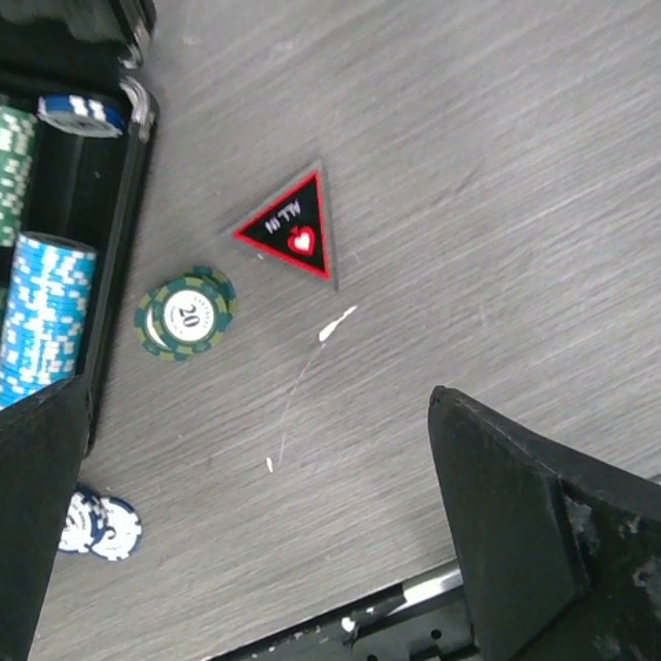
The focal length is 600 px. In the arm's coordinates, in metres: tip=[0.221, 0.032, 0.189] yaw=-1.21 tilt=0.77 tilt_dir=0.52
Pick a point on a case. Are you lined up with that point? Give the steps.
Case: at (127, 207)
Where the gripper would land if lowered straight down: (312, 321)
Offset right in the picture ≈ -0.090 m
Offset up in the picture ≈ 0.060 m
Picture right, in the arm's axes = (cos(yaw), sin(yaw)) = (cos(-1.21), sin(-1.21)) = (0.353, -0.936)
Picture up, in the arm's axes = (-sin(yaw), cos(yaw)) = (0.936, 0.353)
Move = offset right * picture right + offset up * picture up = -0.090 * (0.353, -0.936) + 0.060 * (0.936, 0.353) = (0.024, 0.105) m
Goal = tip + move = (0.221, 0.032) + (0.024, 0.105) = (0.245, 0.137) m
Length of the move = sqrt(0.024^2 + 0.105^2) = 0.108 m
Lined up (within 0.02 m)? 0.108 >= 0.02, so no
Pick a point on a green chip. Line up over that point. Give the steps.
Green chip: at (185, 313)
Where the gripper would land if lowered straight down: (312, 321)
Offset right in the picture ≈ -0.063 m
Offset up in the picture ≈ 0.006 m
Picture right, in the arm's axes = (cos(yaw), sin(yaw)) = (cos(-1.21), sin(-1.21)) = (0.353, -0.936)
Picture up, in the arm's axes = (-sin(yaw), cos(yaw)) = (0.936, 0.353)
Move = offset right * picture right + offset up * picture up = -0.063 * (0.353, -0.936) + 0.006 * (0.936, 0.353) = (-0.017, 0.061) m
Goal = tip + move = (0.221, 0.032) + (-0.017, 0.061) = (0.204, 0.093) m
Length of the move = sqrt((-0.017)^2 + 0.061^2) = 0.063 m
Lined up before moving (within 0.02 m)? 0.063 >= 0.02, so no
